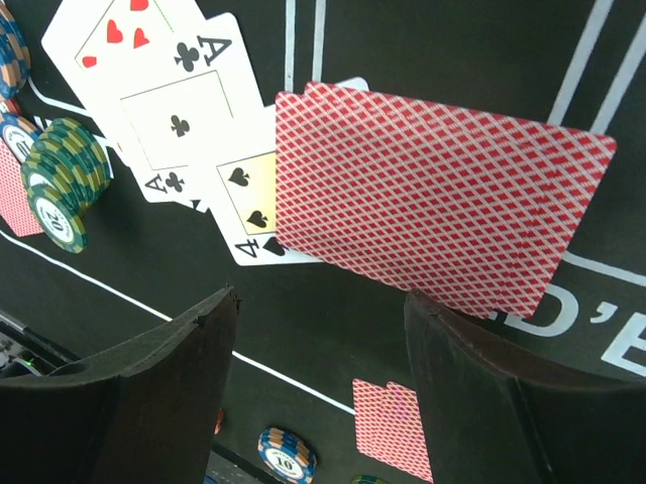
The card at (185, 88) - right of the hand or not? Write 1 for yes and 0 for no.
0
What advance is still needed to bring the fingertips level with the card at (185, 88) in meters?
0.061 metres
